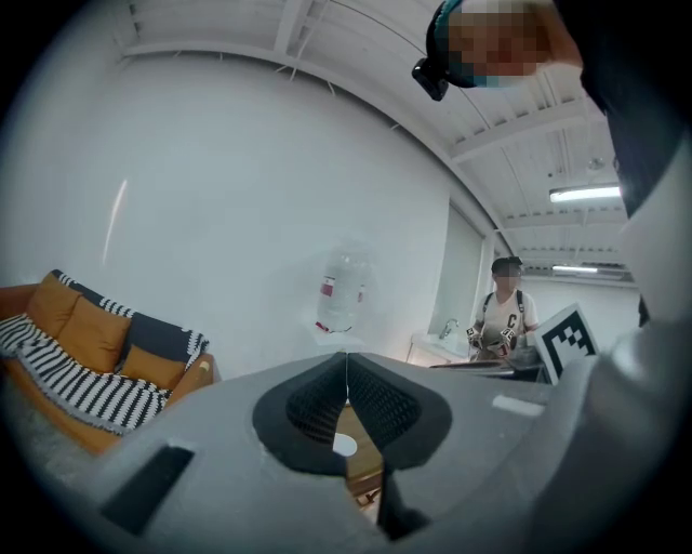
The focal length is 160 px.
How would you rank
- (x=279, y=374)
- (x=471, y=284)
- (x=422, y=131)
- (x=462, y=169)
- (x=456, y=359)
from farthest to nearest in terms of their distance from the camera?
1. (x=471, y=284)
2. (x=462, y=169)
3. (x=422, y=131)
4. (x=456, y=359)
5. (x=279, y=374)

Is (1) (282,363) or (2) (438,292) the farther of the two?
(2) (438,292)

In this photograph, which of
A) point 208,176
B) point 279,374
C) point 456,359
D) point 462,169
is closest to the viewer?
point 279,374

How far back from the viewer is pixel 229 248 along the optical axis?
816 mm

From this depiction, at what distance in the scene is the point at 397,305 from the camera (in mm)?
1352

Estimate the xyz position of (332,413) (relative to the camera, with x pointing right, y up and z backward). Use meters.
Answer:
(-0.008, -0.080, -0.077)

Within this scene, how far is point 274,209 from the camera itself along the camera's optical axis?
90.9cm

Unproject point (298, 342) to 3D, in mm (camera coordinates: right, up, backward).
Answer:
(-312, -446, -1010)

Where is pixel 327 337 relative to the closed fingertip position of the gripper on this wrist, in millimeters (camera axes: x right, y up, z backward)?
(-111, -278, -726)

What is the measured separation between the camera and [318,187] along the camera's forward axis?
1.016m

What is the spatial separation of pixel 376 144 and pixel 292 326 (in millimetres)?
1619

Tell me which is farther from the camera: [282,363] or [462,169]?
[462,169]

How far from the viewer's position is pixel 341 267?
884 millimetres

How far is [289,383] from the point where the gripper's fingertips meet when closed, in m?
0.057

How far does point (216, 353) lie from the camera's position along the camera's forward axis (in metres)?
0.793

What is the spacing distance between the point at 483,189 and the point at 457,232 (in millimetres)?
862

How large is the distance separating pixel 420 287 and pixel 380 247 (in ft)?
1.970

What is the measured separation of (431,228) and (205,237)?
187.6 cm

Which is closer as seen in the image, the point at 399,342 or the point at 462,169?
the point at 399,342

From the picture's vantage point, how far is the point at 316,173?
3.290 ft

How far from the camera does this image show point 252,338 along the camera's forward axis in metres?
0.888

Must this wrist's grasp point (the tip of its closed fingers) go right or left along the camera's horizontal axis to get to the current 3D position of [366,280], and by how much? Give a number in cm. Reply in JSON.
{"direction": "right", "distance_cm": 10.4}

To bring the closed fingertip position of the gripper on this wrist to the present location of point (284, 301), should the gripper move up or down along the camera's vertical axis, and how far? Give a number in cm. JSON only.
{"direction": "down", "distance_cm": 11.0}

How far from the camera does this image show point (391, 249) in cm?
130.0

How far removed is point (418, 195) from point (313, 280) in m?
1.306

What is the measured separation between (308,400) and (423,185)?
6.234 ft

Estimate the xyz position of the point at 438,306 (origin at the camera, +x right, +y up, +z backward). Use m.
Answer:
(1.168, -0.404, -1.896)
